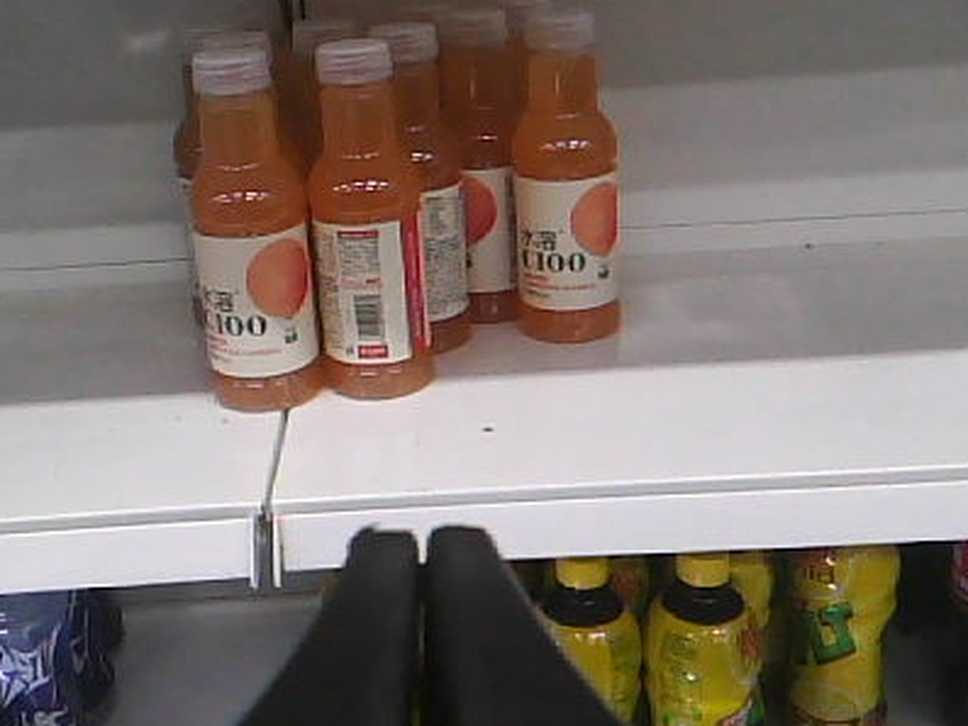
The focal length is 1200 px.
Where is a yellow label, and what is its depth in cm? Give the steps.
Location: (703, 668)
Edge pixels: (652, 709), (747, 712)
Size in pixels = √((747 - 652)² + (712 - 709)²) = 95 px
True size ≈ 5.4 cm
Depth = focal length · true size / size in pixels = 1200 · 5.4 / 95 = 68.2 cm
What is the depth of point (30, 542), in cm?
58.1
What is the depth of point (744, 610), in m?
0.696
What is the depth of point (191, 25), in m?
0.843
